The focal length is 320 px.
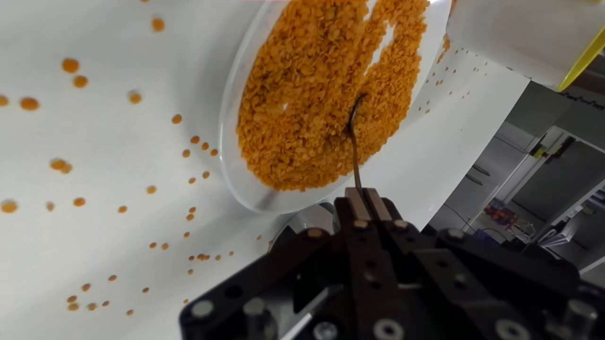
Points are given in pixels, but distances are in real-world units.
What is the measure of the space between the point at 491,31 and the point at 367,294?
24.7 centimetres

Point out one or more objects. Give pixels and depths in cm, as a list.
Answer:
- white plate [226, 136]: 15.9 cm
- thin metal spoon [354, 151]: 21.6 cm

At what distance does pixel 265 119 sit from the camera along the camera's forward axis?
17.1 centimetres

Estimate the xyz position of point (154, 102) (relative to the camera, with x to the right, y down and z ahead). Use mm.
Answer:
(-59, -28, 134)

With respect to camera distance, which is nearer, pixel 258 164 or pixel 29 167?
pixel 29 167

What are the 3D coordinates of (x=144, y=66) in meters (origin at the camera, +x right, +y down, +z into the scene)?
(-0.058, -0.039, 0.123)

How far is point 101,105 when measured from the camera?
120mm

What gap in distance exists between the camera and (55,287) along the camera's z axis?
157mm

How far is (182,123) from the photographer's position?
150mm

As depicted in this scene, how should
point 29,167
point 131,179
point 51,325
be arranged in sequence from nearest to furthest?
point 29,167 < point 131,179 < point 51,325

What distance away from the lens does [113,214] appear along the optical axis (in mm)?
155

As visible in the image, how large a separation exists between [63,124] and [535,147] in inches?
93.90

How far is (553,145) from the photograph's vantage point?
201.4 centimetres

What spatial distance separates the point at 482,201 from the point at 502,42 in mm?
2423

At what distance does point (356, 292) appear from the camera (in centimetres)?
8.2

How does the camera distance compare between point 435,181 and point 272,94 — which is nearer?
point 272,94

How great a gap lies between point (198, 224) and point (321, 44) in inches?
5.09

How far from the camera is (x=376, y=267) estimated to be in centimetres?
9.3
